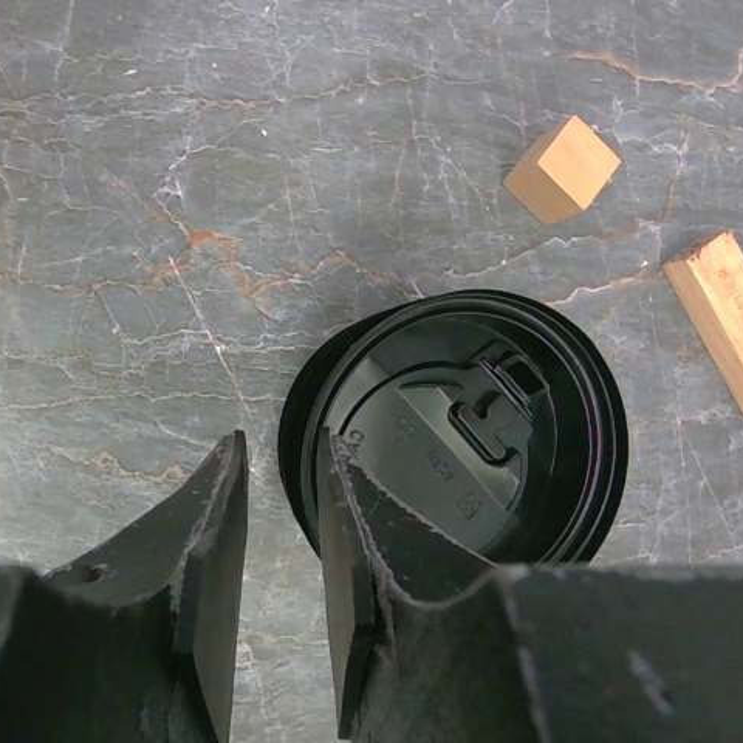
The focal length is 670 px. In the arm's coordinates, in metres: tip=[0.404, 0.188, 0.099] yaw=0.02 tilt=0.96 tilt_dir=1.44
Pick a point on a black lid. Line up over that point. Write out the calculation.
Black lid: at (463, 390)
Going straight down, the gripper lands at: (232, 435)
Gap right in the picture: about 0.057 m
Gap up in the picture: about 0.015 m
Picture right, in the arm's axes = (cos(yaw), sin(yaw)) = (cos(0.02), sin(0.02)) = (1.000, 0.020)
Picture up, in the arm's axes = (-sin(yaw), cos(yaw)) = (-0.020, 1.000)
Move = gap right * picture right + gap up * picture up = 0.057 * (1.000, 0.020) + 0.015 * (-0.020, 1.000) = (0.057, 0.016) m
Target = tip + move = (0.404, 0.188) + (0.057, 0.016) = (0.461, 0.204) m
Distance to move = sqrt(0.057^2 + 0.016^2) = 0.059 m
Lined up already (within 0.02 m)? 0.059 >= 0.02, so no
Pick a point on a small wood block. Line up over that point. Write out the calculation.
Small wood block: at (559, 177)
Going straight down, the gripper lands at: (232, 435)
Gap right in the picture: about 0.114 m
Gap up in the picture: about 0.092 m
Picture right, in the arm's axes = (cos(yaw), sin(yaw)) = (cos(0.02), sin(0.02)) = (1.000, 0.020)
Picture up, in the arm's axes = (-sin(yaw), cos(yaw)) = (-0.020, 1.000)
Move = gap right * picture right + gap up * picture up = 0.114 * (1.000, 0.020) + 0.092 * (-0.020, 1.000) = (0.112, 0.094) m
Target = tip + move = (0.404, 0.188) + (0.112, 0.094) = (0.516, 0.282) m
Distance to move = sqrt(0.112^2 + 0.094^2) = 0.146 m
Lined up already (within 0.02 m)? 0.146 >= 0.02, so no
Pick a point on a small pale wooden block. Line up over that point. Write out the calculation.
Small pale wooden block: at (709, 274)
Going straight down, the gripper lands at: (232, 435)
Gap right in the picture: about 0.186 m
Gap up in the picture: about 0.062 m
Picture right, in the arm's axes = (cos(yaw), sin(yaw)) = (cos(0.02), sin(0.02)) = (1.000, 0.020)
Picture up, in the arm's axes = (-sin(yaw), cos(yaw)) = (-0.020, 1.000)
Move = gap right * picture right + gap up * picture up = 0.186 * (1.000, 0.020) + 0.062 * (-0.020, 1.000) = (0.185, 0.066) m
Target = tip + move = (0.404, 0.188) + (0.185, 0.066) = (0.589, 0.254) m
Distance to move = sqrt(0.185^2 + 0.066^2) = 0.196 m
Lined up already (within 0.02 m)? 0.196 >= 0.02, so no
